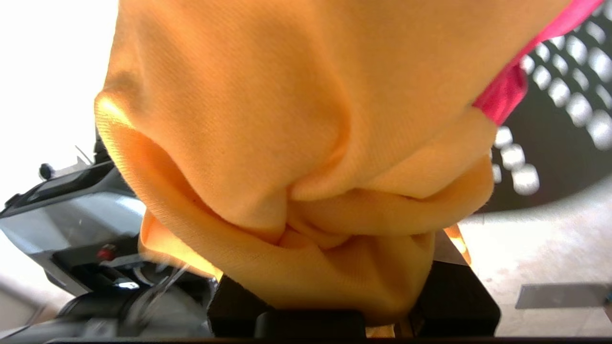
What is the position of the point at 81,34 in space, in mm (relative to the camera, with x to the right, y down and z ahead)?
(-387, -237, 521)

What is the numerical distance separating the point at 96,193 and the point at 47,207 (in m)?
0.10

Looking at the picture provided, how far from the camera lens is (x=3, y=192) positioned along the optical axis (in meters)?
0.79

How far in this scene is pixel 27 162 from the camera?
0.73m

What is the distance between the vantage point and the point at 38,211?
455 mm

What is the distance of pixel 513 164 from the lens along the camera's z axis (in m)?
0.32

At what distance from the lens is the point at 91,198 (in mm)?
430

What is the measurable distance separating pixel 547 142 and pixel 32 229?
703 mm

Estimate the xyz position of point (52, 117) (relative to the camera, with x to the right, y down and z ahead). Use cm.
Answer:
(-53.5, -11.5, 63.7)

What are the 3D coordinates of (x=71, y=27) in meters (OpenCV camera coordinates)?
(-0.399, -0.246, 0.515)

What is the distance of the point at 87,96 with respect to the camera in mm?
595

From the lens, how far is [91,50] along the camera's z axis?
21.12 inches

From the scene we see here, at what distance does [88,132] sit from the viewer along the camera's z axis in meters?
0.65

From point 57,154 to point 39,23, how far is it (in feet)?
1.01

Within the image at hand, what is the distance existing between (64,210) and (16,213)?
87 millimetres

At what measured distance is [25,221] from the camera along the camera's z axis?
467 mm
